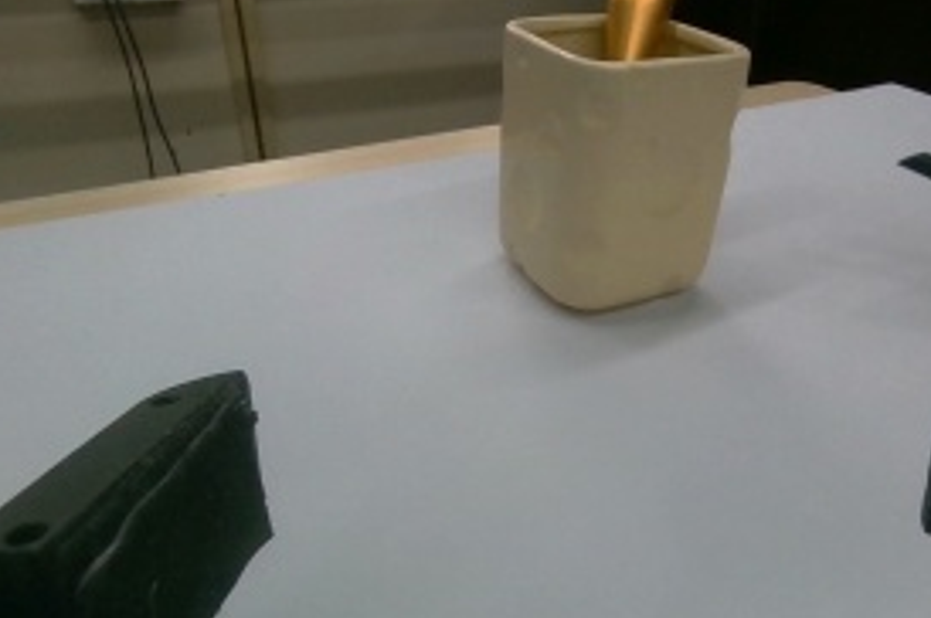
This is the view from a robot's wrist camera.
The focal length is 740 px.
Input: In this image, is the cream square cup narrower than 20 centimeters? (yes/no)
Output: Yes
Input: What is the depth value of the cream square cup? Give it in centimeters. Just the number.
Output: 27.1
